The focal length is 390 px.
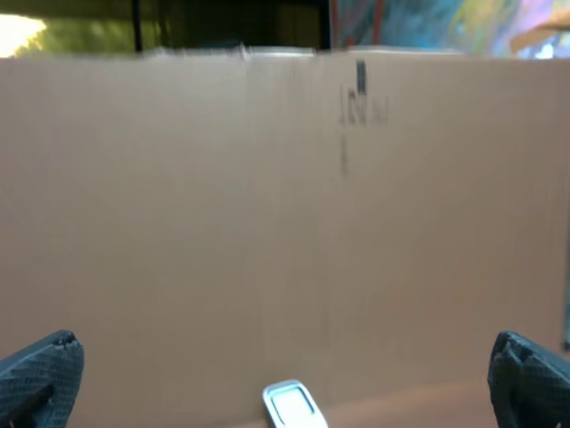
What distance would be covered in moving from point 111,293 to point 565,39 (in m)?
1.270

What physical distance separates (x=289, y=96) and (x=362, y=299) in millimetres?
460

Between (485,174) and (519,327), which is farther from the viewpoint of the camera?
(519,327)

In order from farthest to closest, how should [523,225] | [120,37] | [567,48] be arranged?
[120,37], [567,48], [523,225]

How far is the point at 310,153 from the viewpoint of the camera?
787mm

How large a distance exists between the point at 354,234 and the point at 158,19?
2872mm

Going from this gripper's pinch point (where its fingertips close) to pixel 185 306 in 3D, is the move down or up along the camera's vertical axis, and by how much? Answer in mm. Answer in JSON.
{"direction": "down", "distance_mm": 149}

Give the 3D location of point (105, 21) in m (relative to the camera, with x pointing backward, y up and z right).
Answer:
(-2.727, 1.373, -1.288)

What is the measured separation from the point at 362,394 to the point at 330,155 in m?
0.550

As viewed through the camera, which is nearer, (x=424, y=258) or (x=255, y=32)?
(x=424, y=258)

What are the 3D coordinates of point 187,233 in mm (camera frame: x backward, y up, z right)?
(-747, -38, -190)

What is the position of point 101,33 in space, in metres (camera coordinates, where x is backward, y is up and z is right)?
(-2.728, 1.288, -1.313)

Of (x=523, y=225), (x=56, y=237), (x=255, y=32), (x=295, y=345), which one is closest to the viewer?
(x=56, y=237)

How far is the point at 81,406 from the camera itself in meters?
0.084

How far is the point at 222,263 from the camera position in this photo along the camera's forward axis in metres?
0.770

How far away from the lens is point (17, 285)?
688 millimetres

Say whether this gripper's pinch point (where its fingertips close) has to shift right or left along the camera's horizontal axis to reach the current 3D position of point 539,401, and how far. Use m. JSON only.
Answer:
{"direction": "right", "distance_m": 0.042}

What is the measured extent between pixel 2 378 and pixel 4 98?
75.7 cm

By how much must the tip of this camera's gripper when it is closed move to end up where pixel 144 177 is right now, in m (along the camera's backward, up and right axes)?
(-0.621, 0.102, -0.261)

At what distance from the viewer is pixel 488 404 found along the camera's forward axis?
74 millimetres

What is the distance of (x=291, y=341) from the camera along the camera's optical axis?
0.826 meters

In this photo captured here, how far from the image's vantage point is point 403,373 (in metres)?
0.909

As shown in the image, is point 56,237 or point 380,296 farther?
point 380,296

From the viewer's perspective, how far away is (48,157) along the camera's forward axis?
26.56 inches

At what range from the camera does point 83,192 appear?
2.280 feet

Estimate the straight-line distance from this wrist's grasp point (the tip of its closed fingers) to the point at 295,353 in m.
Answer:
0.784

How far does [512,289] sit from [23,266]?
42.54 inches
